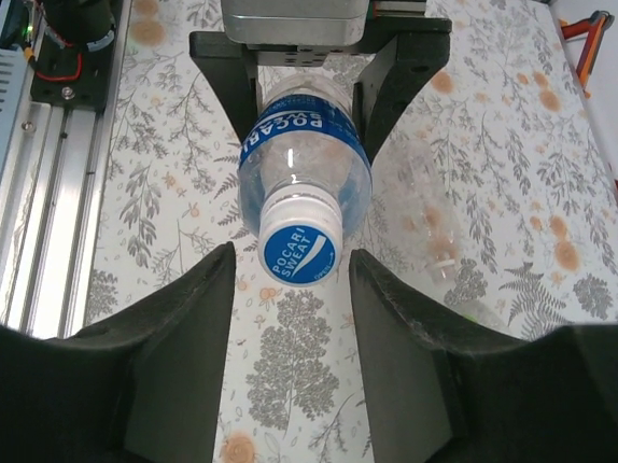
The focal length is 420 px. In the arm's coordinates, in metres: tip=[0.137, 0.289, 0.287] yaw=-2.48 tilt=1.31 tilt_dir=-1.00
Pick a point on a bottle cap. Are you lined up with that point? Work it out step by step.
Bottle cap: at (300, 232)
Spot straight below the gripper: (292, 257)
Error right in the picture: about -0.001 m
Error up in the picture: about 0.006 m
Picture right, in the arm's axes = (cos(yaw), sin(yaw)) = (cos(-2.48), sin(-2.48)) = (-0.789, -0.614)
Picture up, in the arm's axes = (-sin(yaw), cos(yaw)) = (0.614, -0.789)
Move = error right * picture right + error up * picture up = -0.001 * (-0.789, -0.614) + 0.006 * (0.614, -0.789) = (0.004, -0.004) m
Goal = tip + move = (0.137, 0.289) + (0.004, -0.004) = (0.141, 0.285) m
Length of the move = sqrt(0.004^2 + (-0.004)^2) = 0.006 m
Lined up (within 0.02 m)? 0.006 < 0.02, so yes
